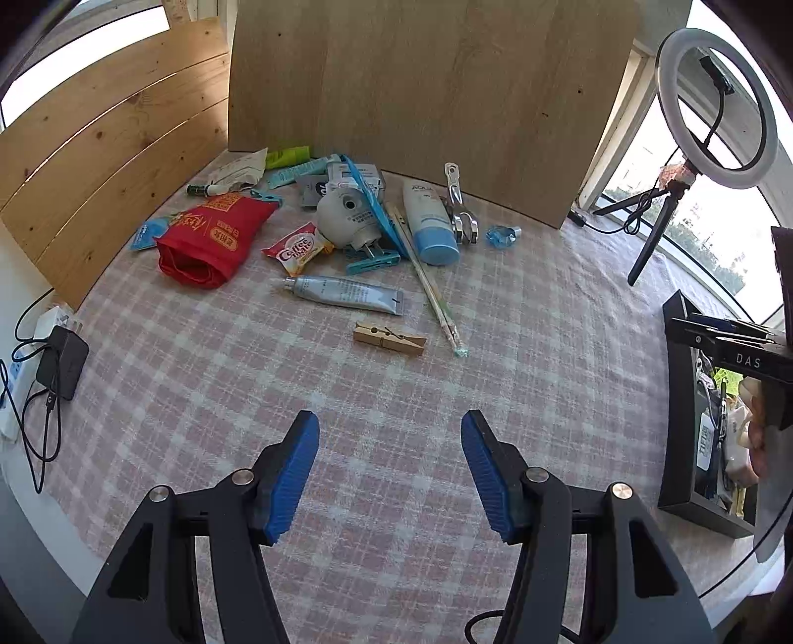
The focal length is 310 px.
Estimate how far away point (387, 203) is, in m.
0.34
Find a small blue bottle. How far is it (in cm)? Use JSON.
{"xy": [502, 234], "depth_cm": 32.1}
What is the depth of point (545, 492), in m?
0.07
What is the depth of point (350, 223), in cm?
25.3
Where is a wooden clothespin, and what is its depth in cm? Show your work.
Pixel: (389, 338)
Opposite edges: (353, 330), (424, 348)
Size in the image = √((424 - 353)² + (348 - 330)²) = 73 px
Physical size ≈ 5.8 cm
Depth = focal length × physical size / size in the image = 310 × 5.8 / 73 = 24.6 cm
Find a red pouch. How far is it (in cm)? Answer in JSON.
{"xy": [213, 238], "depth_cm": 24.3}
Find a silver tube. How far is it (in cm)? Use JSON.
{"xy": [342, 294], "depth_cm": 26.0}
